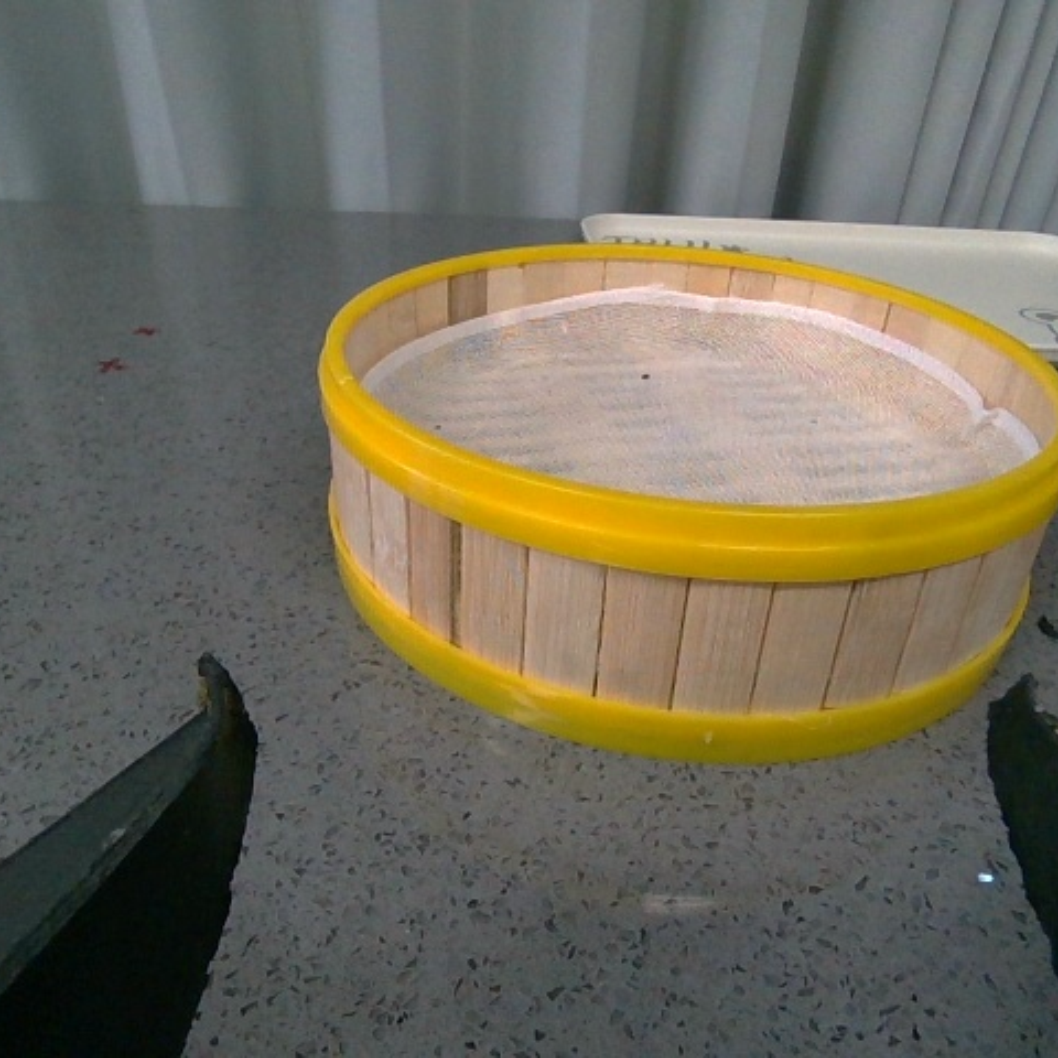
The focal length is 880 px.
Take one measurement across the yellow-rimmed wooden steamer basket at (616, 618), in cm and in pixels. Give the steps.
Actual size: about 17.6 cm
Edges: (333, 459), (1037, 547)
Size in the image = sqrt((1037 - 333)^2 + (547 - 459)^2) = 709 px
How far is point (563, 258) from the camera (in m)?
0.347
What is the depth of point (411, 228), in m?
0.680
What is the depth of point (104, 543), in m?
0.274
